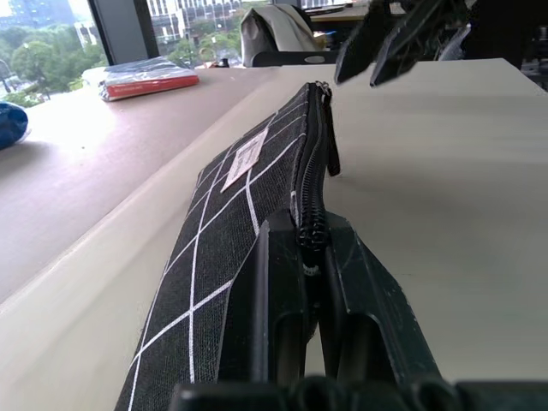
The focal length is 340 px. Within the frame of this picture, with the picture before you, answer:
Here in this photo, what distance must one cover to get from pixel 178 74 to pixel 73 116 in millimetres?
186

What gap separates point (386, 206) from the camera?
23.0 centimetres

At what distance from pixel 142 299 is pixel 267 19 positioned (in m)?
1.215

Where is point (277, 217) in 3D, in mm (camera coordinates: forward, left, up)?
(87, -1, -3)

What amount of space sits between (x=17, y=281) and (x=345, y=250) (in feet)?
0.722

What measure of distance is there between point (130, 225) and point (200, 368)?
0.548ft

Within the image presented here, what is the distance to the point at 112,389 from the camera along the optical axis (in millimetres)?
141

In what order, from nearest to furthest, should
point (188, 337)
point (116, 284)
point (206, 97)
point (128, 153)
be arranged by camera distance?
point (188, 337), point (116, 284), point (128, 153), point (206, 97)

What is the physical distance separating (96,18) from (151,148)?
1048mm

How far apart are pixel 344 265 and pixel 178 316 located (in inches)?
3.41

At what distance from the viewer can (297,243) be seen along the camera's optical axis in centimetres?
7.5

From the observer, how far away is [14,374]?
15.1 centimetres

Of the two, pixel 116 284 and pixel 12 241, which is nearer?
pixel 116 284

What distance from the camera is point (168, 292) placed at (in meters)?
0.151

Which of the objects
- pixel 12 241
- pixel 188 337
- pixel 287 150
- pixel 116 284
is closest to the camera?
pixel 188 337

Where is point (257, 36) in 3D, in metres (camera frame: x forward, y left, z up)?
(1.197, 0.053, 0.613)

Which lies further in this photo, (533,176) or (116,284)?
(533,176)

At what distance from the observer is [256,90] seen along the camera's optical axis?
0.527m

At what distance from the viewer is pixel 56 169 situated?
1.137ft

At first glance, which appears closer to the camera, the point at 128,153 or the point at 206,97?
the point at 128,153

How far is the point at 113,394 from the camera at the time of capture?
13.9 centimetres

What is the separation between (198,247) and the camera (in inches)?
6.10

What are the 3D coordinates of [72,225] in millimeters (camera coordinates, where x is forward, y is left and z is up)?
(253, 150, -13)
